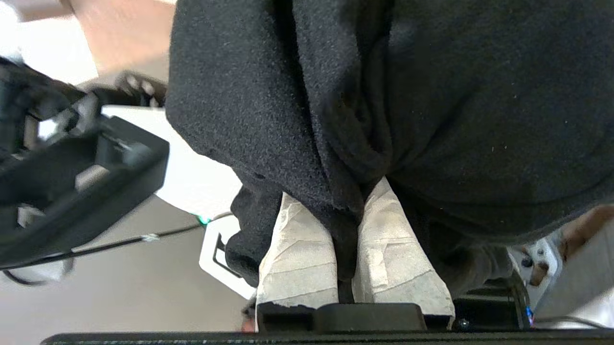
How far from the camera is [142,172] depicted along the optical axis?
262mm

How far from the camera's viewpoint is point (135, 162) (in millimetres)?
263

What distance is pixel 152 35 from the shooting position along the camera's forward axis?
5.078ft
